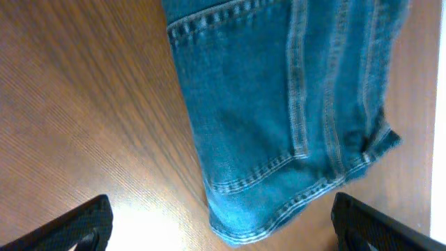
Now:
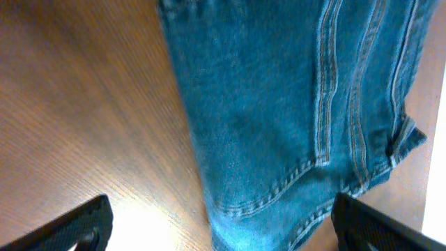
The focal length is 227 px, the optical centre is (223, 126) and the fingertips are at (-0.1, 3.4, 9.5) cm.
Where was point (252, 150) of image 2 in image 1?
[235, 138]
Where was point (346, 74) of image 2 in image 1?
[315, 83]
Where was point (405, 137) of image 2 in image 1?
[380, 138]
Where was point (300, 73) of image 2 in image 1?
[274, 82]
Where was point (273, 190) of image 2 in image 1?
[254, 173]
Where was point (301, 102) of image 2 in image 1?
[278, 104]
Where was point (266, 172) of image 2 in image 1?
[248, 157]
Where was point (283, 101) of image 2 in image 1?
[262, 103]
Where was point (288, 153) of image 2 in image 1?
[270, 145]
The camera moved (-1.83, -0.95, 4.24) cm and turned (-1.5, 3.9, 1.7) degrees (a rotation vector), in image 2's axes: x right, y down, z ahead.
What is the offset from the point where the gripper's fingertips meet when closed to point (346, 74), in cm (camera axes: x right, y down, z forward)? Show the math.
Same point in image 1: (315, 83)
Lens distortion: small
With the camera's turn undone = (315, 83) rotated by (1.5, -3.9, -1.7) degrees = (297, 76)
Disparity in x = 297 − 346 = -49 px
Pixels from centre = 297 − 223 = 74 px
Depth = (focal length × move right − pixels from centre × move ahead) / disparity = (227 × (-1.83) − 74 × 4.24) / (-49) = (-415.41 − 313.76) / (-49) = -729.17 / (-49) = 14.9 cm
Right of the camera = (x − centre x) × depth / focal length = (346 − 223) × 14.9 / 227 = 8.1 cm
Down from the camera = (y − centre y) × depth / focal length = (74 − 126) × 14.9 / 227 = -3.4 cm
Offset = (right, down, depth) − fingertips = (8.1, -3.4, 14.9) − (-0.1, 3.4, 9.5) = (8.2, -6.8, 5.4) cm
Between the fingers? no
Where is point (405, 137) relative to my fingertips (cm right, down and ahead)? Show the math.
Same point in image 1: (380, 138)
Lens distortion: small
With the camera's turn undone = (380, 138) rotated by (1.5, -3.9, -1.7) degrees = (358, 127)
Disparity in x = 358 − 405 = -47 px
Pixels from centre = 358 − 223 = 135 px
Depth = (focal length × move right − pixels from centre × move ahead) / disparity = (227 × (-1.83) − 135 × 4.24) / (-47) = (-415.41 − 572.4) / (-47) = -987.81 / (-47) = 21.0 cm
Right of the camera ≈ 17.0 cm
Down from the camera ≈ 1.1 cm
Offset = (right, down, depth) − fingertips = (17.0, 1.1, 21.0) − (-0.1, 3.4, 9.5) = (17.1, -2.3, 11.5) cm
Between the fingers? no
